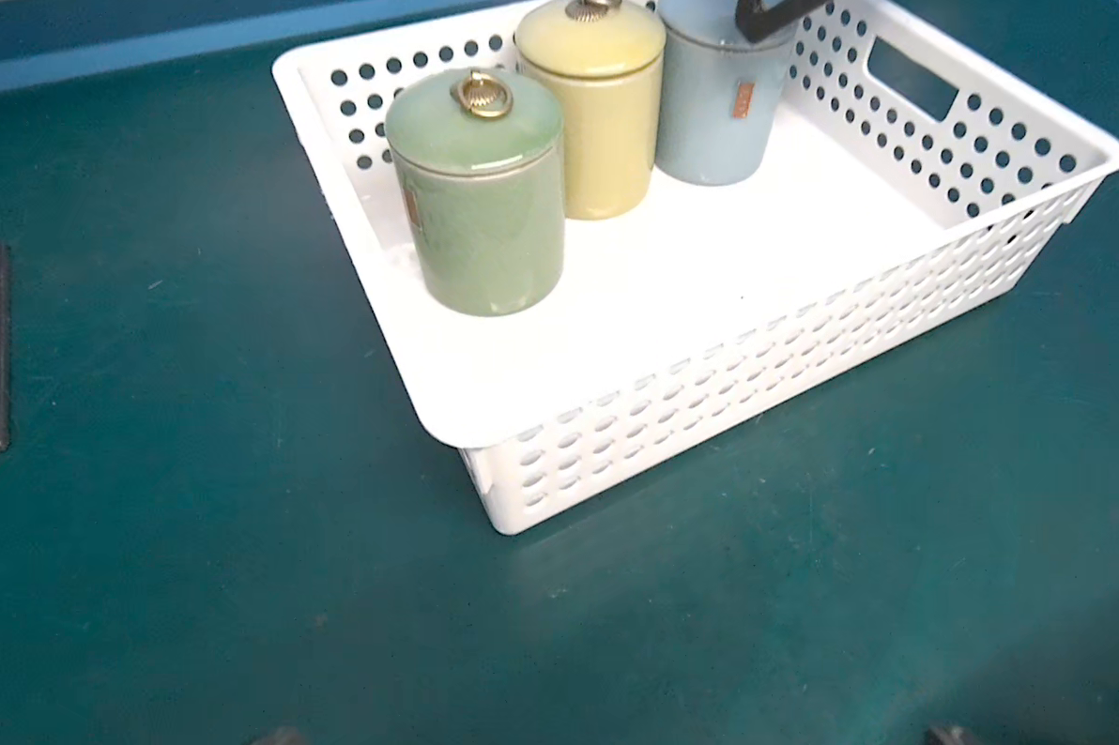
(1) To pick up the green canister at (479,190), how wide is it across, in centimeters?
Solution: 7.0cm
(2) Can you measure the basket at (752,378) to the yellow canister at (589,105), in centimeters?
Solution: 15.5cm
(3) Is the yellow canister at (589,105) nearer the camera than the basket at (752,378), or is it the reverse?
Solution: the basket
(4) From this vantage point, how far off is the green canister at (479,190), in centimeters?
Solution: 26.1cm
